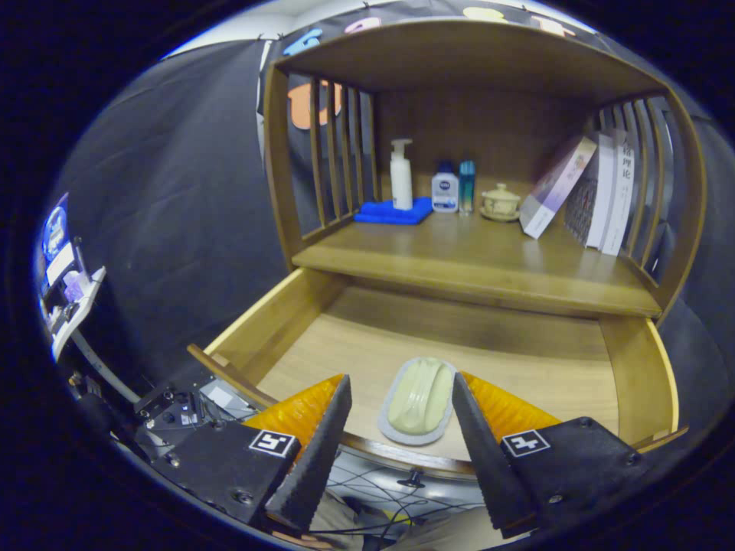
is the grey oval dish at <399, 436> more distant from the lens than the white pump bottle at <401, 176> no
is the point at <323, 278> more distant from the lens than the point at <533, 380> yes
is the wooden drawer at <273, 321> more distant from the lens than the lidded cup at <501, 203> no
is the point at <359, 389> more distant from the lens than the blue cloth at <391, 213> no
